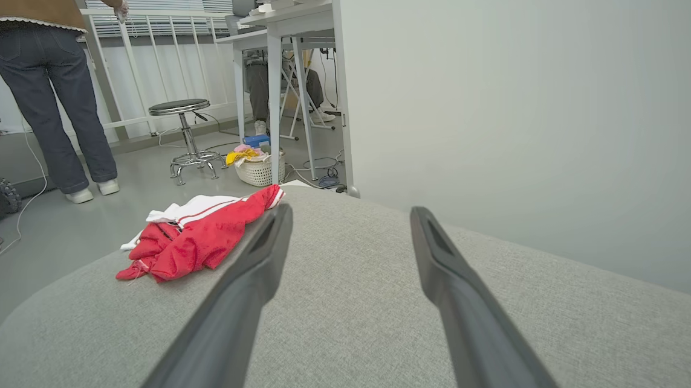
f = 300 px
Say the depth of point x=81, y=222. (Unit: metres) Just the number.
1.427
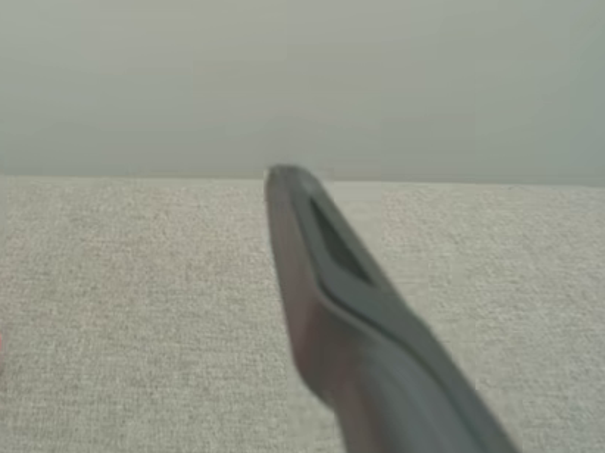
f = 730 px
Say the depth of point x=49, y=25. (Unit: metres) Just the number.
0.568
